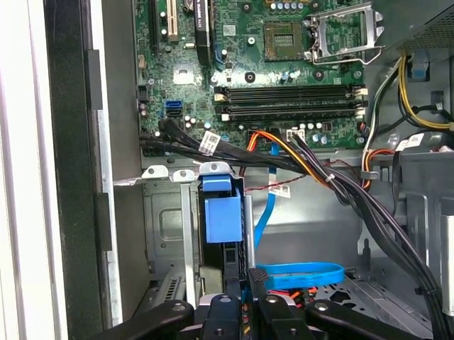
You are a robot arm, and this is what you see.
**Question:** Where is the blue bracket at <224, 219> vertically in the frame compared to the motherboard at <225, 67>, up or down?
**Answer:** Down.

**Question:** The blue bracket is where the motherboard at <225, 67> needs to go. Does it have to move closer to the camera or farther from the camera?
**Answer:** Closer.

**Question:** Considering only the image's vertical axis, to reach the blue bracket, which way does the board at <171, 74> need to move?
**Answer:** Down.

**Question:** Hey, can you tell me whether the board at <171, 74> is closer to the camera or farther from it than the blue bracket?
**Answer:** Farther.

**Question:** Looking at the gripper camera image, is the blue bracket wider than 1 cm? Reply YES or NO.
**Answer:** YES.

